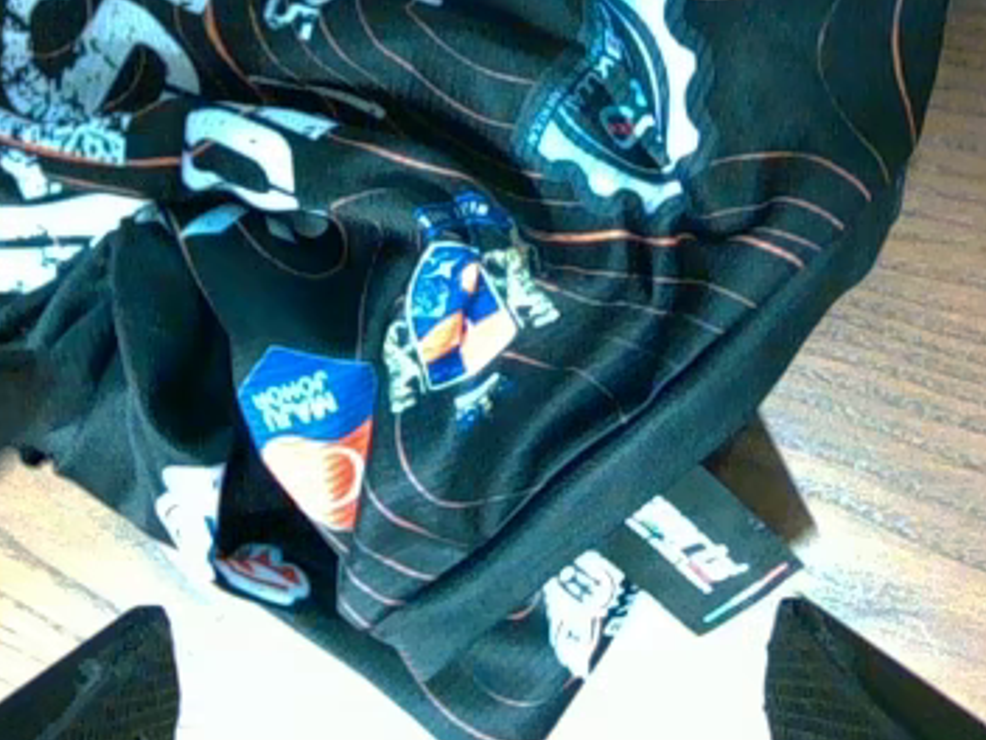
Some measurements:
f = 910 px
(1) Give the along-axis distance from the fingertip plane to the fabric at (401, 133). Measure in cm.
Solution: 12.2 cm
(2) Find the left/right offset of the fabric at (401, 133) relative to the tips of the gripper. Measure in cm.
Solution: left: 1.4 cm
